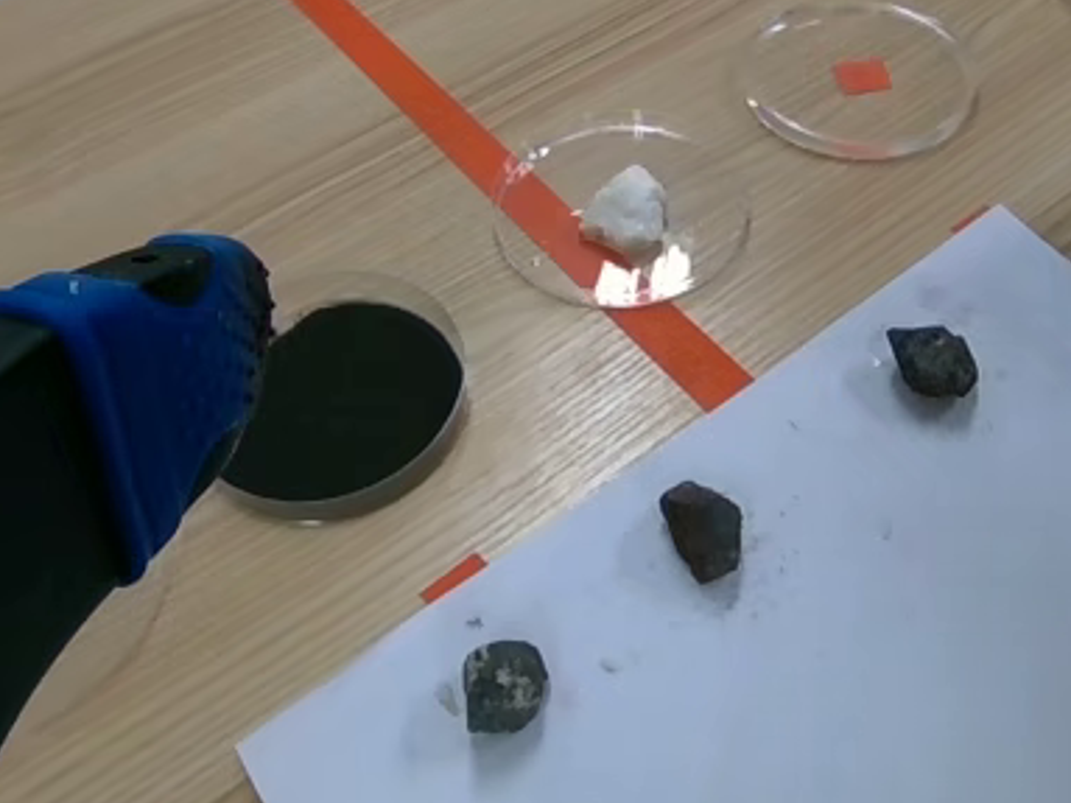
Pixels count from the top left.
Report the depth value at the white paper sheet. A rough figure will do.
28 centimeters

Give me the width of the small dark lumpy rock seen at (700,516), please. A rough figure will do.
2 centimeters

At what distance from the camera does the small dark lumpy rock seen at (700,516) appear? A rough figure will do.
30 centimeters

